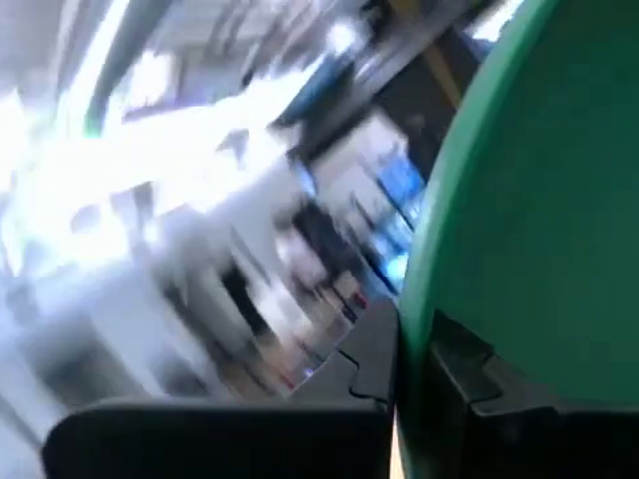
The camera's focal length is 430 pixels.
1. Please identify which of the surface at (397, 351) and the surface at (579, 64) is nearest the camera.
the surface at (397, 351)
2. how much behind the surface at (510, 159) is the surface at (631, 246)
2.3 centimeters
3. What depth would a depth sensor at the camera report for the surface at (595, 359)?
14.1 centimeters
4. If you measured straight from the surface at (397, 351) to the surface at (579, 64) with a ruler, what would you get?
9.8 centimeters
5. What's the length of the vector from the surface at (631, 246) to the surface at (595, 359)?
4.1 centimeters
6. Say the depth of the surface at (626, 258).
13.8 centimeters
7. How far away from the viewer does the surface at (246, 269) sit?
370.5 centimeters
